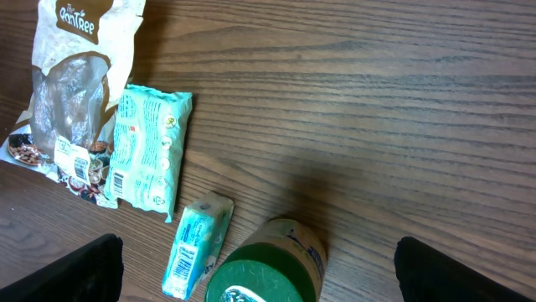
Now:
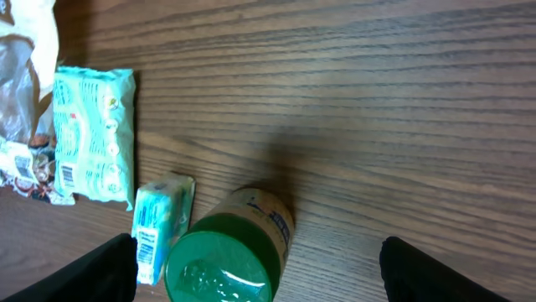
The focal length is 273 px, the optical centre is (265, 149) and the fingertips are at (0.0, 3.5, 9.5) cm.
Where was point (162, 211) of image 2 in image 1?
[204, 231]
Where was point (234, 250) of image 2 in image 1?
[277, 282]
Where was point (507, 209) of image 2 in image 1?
out of view
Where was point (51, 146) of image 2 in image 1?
[107, 153]
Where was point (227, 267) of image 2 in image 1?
[268, 298]
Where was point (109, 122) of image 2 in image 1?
[164, 139]
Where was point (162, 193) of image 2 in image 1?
[206, 213]
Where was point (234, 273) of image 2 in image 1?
out of view
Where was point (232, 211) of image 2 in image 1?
[274, 242]
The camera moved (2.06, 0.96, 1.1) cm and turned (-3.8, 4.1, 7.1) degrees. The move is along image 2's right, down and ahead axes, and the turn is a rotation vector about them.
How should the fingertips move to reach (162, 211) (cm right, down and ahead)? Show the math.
In image 1: (204, 231)
Lens distortion: small
Corrected for the turn = (204, 231) rotated by (3.8, -4.1, -7.1) degrees = (194, 221)
Parallax in x = 194 - 162 = 32 px
Pixels from centre = 194 - 265 = -71 px
Depth = (focal length * move right - pixels from centre * move ahead) / parallax = (273 * 2.06 - (-71) * 1.1) / 32 = (562.38 - (-78.1)) / 32 = 640.48 / 32 = 20.0 cm
Right of the camera = (x - centre x) * depth / focal length = (162 - 265) * 20.0 / 273 = -7.5 cm
Down from the camera = (y - centre y) * depth / focal length = (211 - 149) * 20.0 / 273 = 4.5 cm
Offset = (right, down, depth) - fingertips = (-7.5, 4.5, 20.0) - (0.0, 3.5, 9.5) = (-7.5, 1.0, 10.5) cm
If I closed now, would that point be between the fingertips? no
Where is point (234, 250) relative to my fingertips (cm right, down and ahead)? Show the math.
In image 1: (277, 282)
Lens distortion: small
Corrected for the turn = (277, 282) rotated by (3.8, -4.1, -7.1) degrees = (272, 259)
Parallax in x = 272 - 234 = 38 px
Pixels from centre = 272 - 265 = 7 px
Depth = (focal length * move right - pixels from centre * move ahead) / parallax = (273 * 2.06 - 7 * 1.1) / 38 = (562.38 - 7.7) / 38 = 554.68 / 38 = 14.6 cm
Right of the camera = (x - centre x) * depth / focal length = (234 - 265) * 14.6 / 273 = -1.7 cm
Down from the camera = (y - centre y) * depth / focal length = (250 - 149) * 14.6 / 273 = 5.4 cm
Offset = (right, down, depth) - fingertips = (-1.7, 5.4, 14.6) - (0.0, 3.5, 9.5) = (-1.7, 1.9, 5.1) cm
If I closed now, would that point be between the fingertips? no
